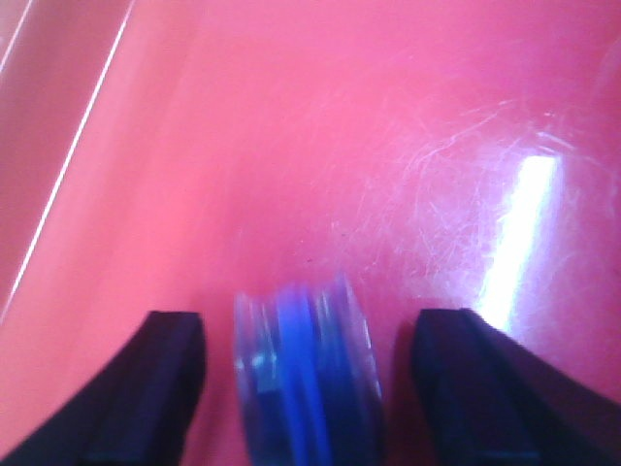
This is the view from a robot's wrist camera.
Input: From where this photo was taken, how far away is the red tray at (340, 145)?
(a) 12.7 cm
(b) 6.6 cm
(c) 3.4 cm
Output: a
Input: From the camera, how far is pixel (441, 191)?
(a) 38.6 cm
(b) 12.1 cm
(c) 21.6 cm
Output: b
Input: how far away is pixel (379, 384) from the camera in this shot
(a) 34.7 cm
(b) 11.3 cm
(c) 60.8 cm
(d) 19.8 cm
Output: b
Input: depth from camera for pixel (7, 262)
(a) 13.9 cm
(b) 22.2 cm
Output: a
